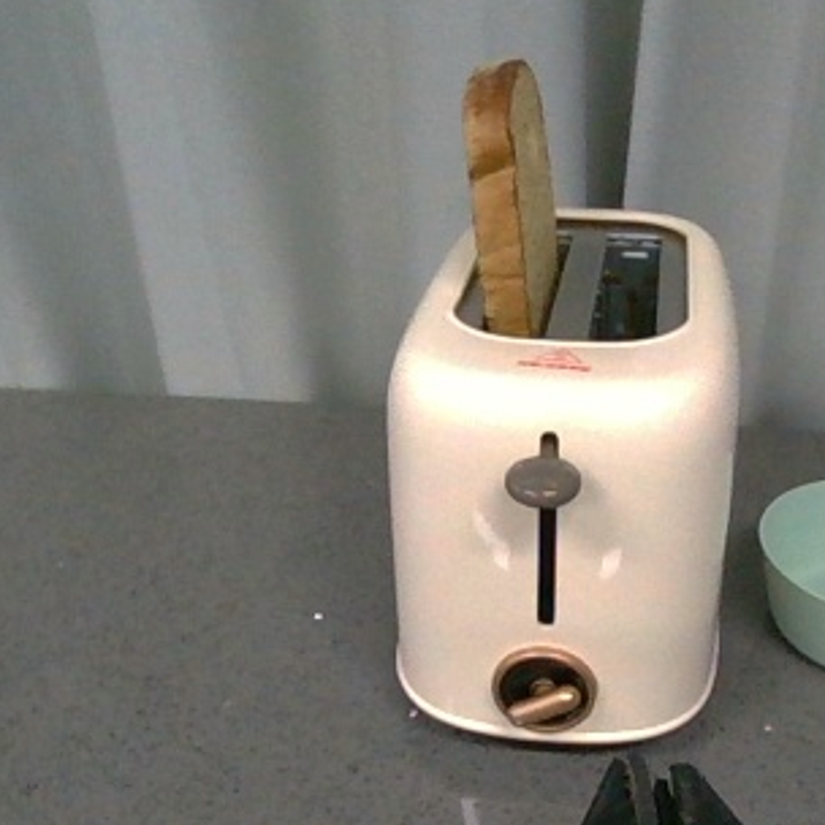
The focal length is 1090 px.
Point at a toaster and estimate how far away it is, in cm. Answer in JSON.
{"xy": [563, 462], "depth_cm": 34.3}
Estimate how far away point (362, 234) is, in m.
0.666
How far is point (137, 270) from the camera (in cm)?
68.4
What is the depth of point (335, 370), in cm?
71.8
